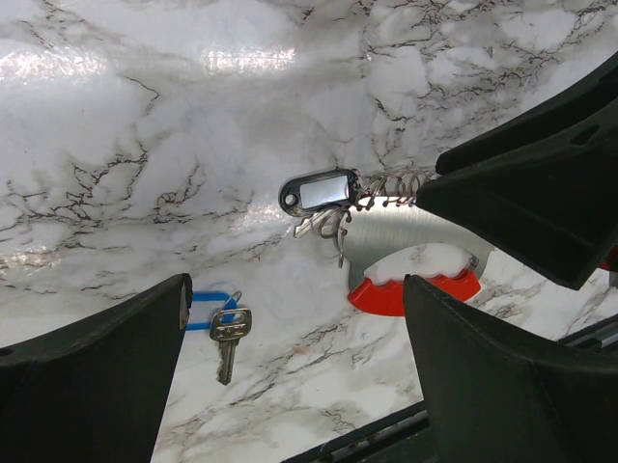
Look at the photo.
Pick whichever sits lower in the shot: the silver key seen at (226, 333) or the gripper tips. The silver key seen at (226, 333).
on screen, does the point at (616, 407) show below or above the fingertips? Below.
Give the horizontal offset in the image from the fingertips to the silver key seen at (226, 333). Left 0.042 m.
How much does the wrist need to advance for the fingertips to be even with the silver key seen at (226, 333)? 0.015 m.
